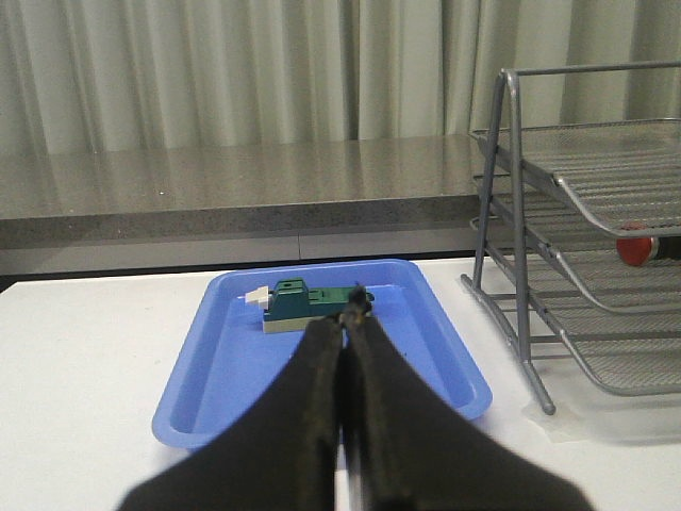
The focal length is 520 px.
Distance, the green block at (310, 303) to the surface at (311, 381) in meters? Answer: 0.482
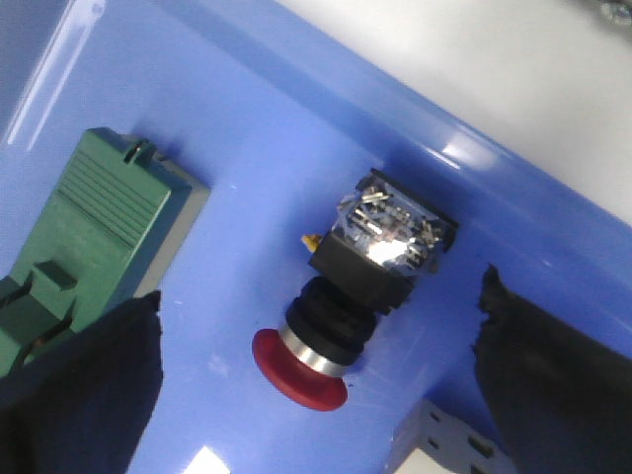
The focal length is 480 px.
Distance, the blue tray at (266, 127) to the surface at (533, 222) in meters? Answer: 0.106
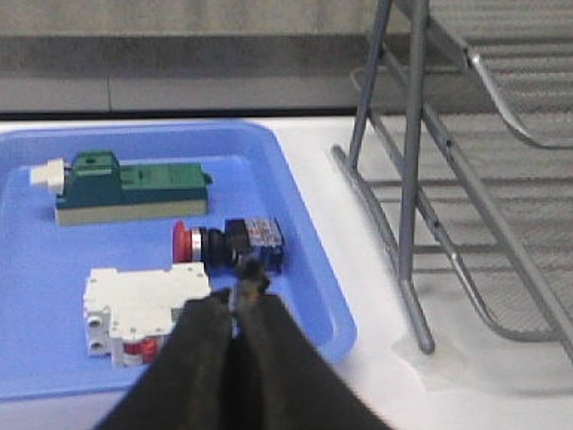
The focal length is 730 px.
Distance, the surface at (493, 354) to the button at (232, 241) in meters? Answer: 0.184
